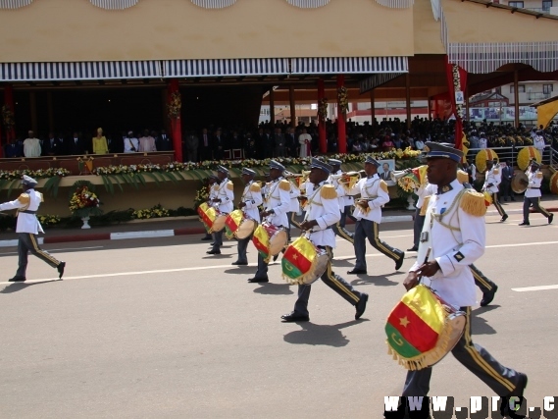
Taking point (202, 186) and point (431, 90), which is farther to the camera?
point (431, 90)

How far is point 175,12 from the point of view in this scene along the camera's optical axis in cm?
2126

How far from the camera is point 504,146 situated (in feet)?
83.5

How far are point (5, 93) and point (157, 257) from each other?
12.2 metres

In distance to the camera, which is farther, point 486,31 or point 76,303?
point 486,31

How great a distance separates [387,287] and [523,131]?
1931cm

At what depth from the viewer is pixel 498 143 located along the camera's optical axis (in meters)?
25.7

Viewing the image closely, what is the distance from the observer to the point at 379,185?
11242 millimetres

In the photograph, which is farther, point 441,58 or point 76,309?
point 441,58

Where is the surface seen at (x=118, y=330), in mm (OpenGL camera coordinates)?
(-1815, -1361, -7715)

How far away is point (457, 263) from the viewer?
4.62m

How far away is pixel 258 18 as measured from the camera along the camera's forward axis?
2179 centimetres

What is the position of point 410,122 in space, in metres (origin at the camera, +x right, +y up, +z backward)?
(5.45, 3.62, -28.60)

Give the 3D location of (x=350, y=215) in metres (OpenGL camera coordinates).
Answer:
(1.41, -0.12, -13.60)

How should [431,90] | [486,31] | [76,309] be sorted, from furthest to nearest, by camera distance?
1. [431,90]
2. [486,31]
3. [76,309]

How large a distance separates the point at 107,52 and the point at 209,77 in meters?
3.27

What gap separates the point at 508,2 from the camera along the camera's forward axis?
190 ft

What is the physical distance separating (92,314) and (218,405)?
3.73 metres

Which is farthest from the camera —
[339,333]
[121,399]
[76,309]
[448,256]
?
[76,309]

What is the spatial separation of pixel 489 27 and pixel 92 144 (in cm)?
1483

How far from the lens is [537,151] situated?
22.8 m

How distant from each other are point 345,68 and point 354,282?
1381cm

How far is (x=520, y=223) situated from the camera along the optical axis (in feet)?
55.7
